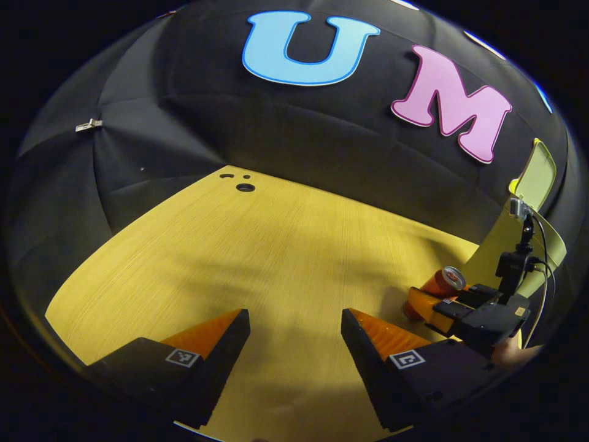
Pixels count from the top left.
1. Less than 53 cm from the camera: is that where the can at (444, 282) is? Answer yes or no.
Yes
2. How much distance lies between the surface at (224, 188) and the can at (444, 282), point to point? No need to be exact.
Straight-line distance, the surface at (224, 188) to the can at (444, 282): 57 cm.
3. How far apart are the surface at (394, 241) and the surface at (462, 232) in real space, point to point? No need to be exact.
A string stretched from the surface at (394, 241) to the surface at (462, 232) would measure 37 cm.
4. What distance is the surface at (139, 150) from the camera at? No need to be exact.
The depth of the surface at (139, 150) is 45 cm.
